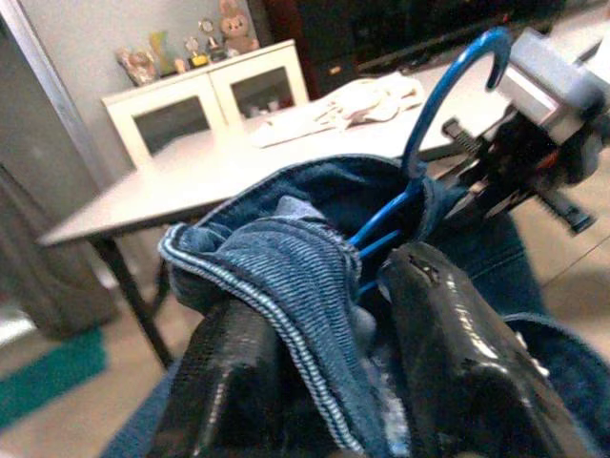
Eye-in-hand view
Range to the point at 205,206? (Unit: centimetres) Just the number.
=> 63.4
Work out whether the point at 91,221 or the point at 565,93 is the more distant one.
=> point at 91,221
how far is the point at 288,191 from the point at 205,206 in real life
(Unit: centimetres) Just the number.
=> 50.1
